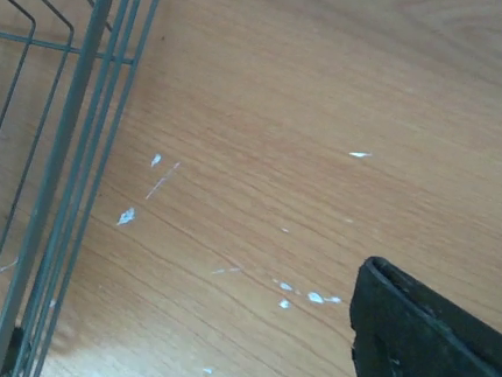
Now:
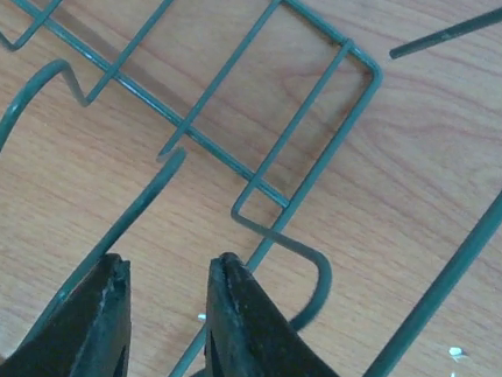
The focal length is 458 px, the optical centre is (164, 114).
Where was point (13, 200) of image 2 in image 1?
[234, 87]
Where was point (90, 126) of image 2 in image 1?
[276, 44]
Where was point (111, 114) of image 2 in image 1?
[289, 36]
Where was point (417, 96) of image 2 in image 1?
out of view
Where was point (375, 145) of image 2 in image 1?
[473, 42]
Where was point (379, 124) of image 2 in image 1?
[475, 28]
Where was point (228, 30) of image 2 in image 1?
out of view
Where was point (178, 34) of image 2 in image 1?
out of view
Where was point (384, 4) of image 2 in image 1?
out of view
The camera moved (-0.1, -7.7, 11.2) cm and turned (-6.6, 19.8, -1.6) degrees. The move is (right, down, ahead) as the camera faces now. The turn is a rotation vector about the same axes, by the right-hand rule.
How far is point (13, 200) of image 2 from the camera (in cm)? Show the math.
In image 1: (234, 87)
Lens distortion: small
Without the rotation = (234, 87) rotated by (6.6, -19.8, 1.6) degrees = (75, 32)
Disparity in y = 32 − 200 = -168 px
Pixels from centre = 32 − 114 = -82 px
Depth = (focal length × move down − pixels from centre × move ahead) / disparity = (458 × (-7.7) − (-82) × 11.2) / (-168) = (-3526.6 − (-918.4)) / (-168) = -2608.2 / (-168) = 15.5 cm
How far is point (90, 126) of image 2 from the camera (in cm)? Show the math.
In image 1: (276, 44)
Lens distortion: small
Without the rotation = (276, 44) rotated by (6.6, -19.8, 1.6) degrees = (119, -8)
Disparity in y = -8 − 126 = -134 px
Pixels from centre = -8 − 114 = -122 px
Depth = (focal length × move down − pixels from centre × move ahead) / disparity = (458 × (-7.7) − (-122) × 11.2) / (-134) = (-3526.6 − (-1366.4)) / (-134) = -2160.2 / (-134) = 16.1 cm
